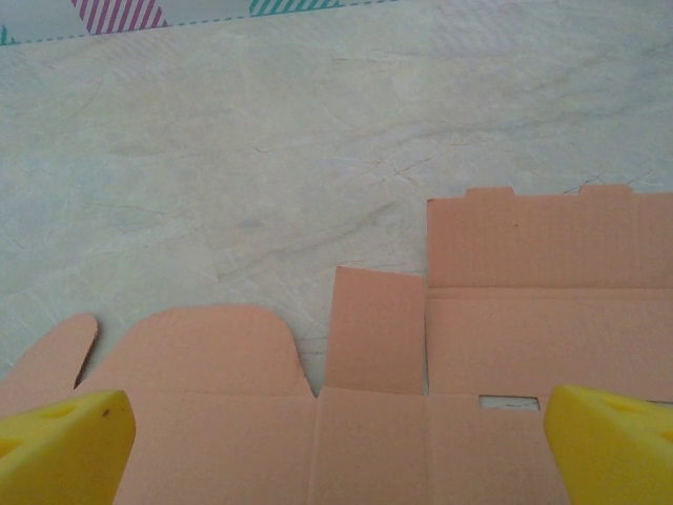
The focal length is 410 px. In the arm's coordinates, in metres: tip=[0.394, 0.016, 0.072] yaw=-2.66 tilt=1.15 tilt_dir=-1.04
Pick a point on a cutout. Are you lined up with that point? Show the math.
Cutout: pixel (505, 316)
Spot straight below the gripper: (357, 470)
Error right in the image ≈ 0.062 m
Error up in the image ≈ 0.054 m
Image right, in the arm's axes = (cos(yaw), sin(yaw)) = (cos(-2.66), sin(-2.66)) = (-0.886, -0.463)
Image up, in the arm's axes = (-sin(yaw), cos(yaw)) = (0.463, -0.886)
Move = error right · image right + error up · image up = 0.062 · (-0.886, -0.463) + 0.054 · (0.463, -0.886) = (-0.030, -0.077) m
New position = tip + move = (0.394, 0.016) + (-0.030, -0.077) = (0.364, -0.061) m
Distance to move = √((-0.030)² + (-0.077)²) = 0.083 m
Lined up (within 0.02 m)? 0.083 ≥ 0.02, so no
